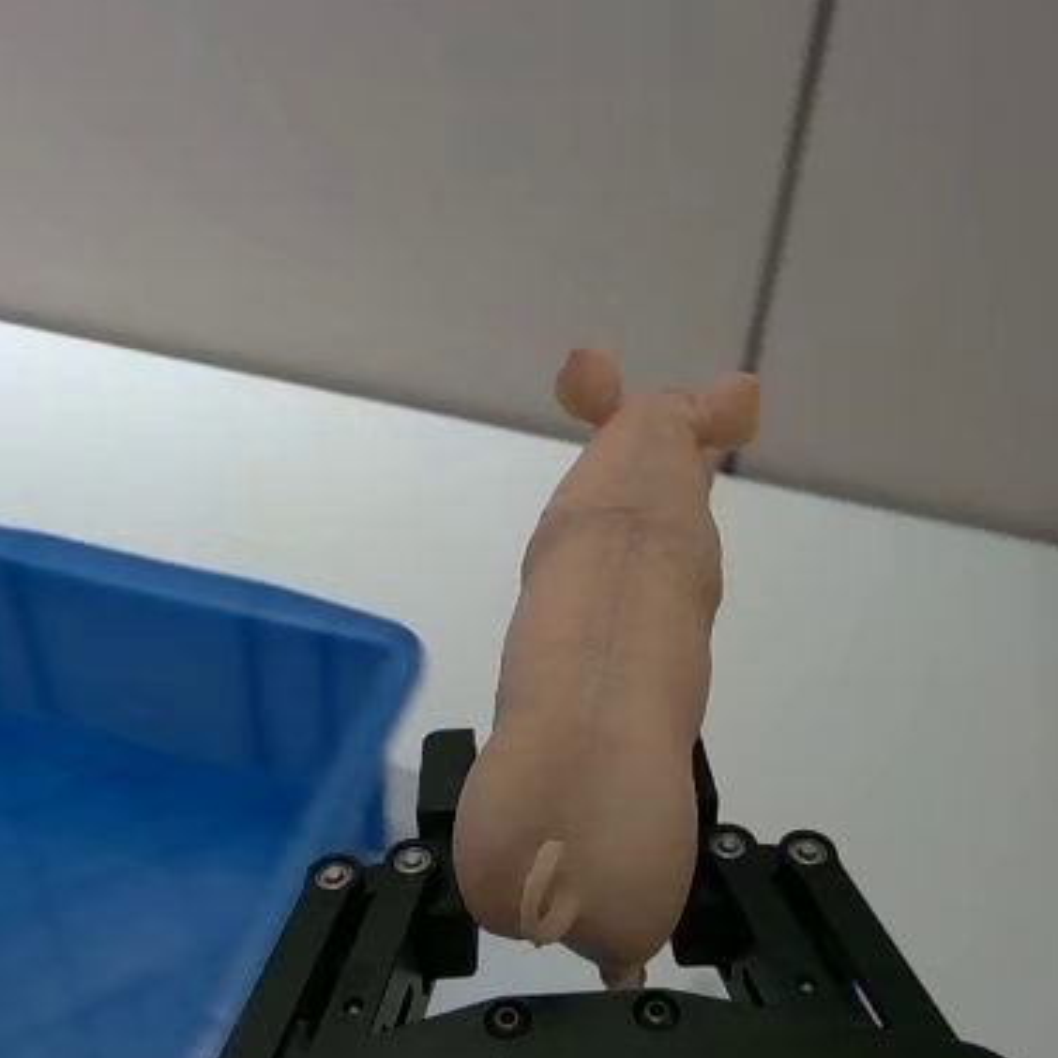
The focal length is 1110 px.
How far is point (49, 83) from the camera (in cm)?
50.9
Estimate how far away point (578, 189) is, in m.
0.471
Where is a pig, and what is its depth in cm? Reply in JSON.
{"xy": [620, 626], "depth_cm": 14.9}
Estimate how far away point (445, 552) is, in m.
0.453
